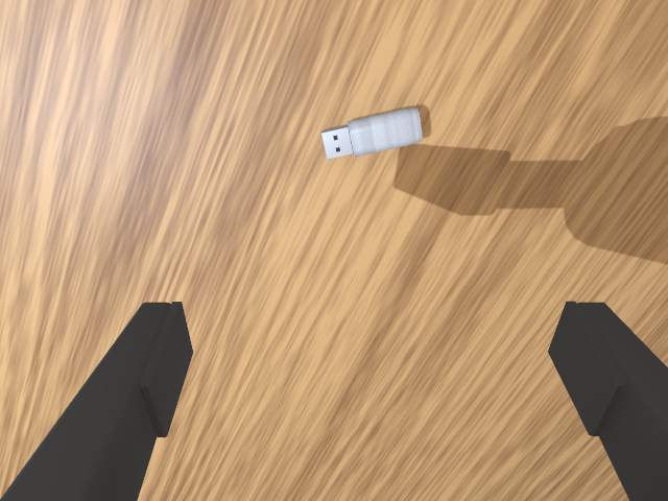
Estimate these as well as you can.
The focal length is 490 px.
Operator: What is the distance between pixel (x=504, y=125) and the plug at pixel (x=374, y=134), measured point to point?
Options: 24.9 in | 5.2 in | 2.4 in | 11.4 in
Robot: 2.4 in
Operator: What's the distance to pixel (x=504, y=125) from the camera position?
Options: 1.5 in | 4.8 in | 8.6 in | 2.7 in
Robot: 8.6 in
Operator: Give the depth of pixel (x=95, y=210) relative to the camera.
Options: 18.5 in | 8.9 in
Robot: 8.9 in
